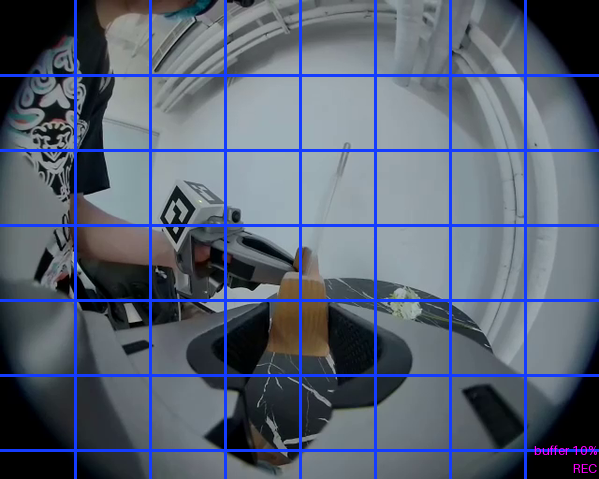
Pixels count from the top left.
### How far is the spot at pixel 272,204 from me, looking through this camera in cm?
About 89.6cm.

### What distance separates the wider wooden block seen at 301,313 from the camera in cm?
About 8.9cm.

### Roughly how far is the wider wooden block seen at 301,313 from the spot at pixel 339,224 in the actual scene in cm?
About 71.7cm.

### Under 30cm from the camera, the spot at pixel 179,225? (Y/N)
Y.

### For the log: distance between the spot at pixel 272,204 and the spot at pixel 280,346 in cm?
About 87.7cm.

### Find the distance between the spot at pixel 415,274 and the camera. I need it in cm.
About 62.6cm.

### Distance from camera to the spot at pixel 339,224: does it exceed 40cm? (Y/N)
Y.

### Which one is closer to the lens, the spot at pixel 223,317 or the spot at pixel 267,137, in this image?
The spot at pixel 223,317.

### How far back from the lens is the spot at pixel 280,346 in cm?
About 8.6cm.

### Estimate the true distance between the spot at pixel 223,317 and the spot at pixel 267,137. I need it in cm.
About 112.2cm.

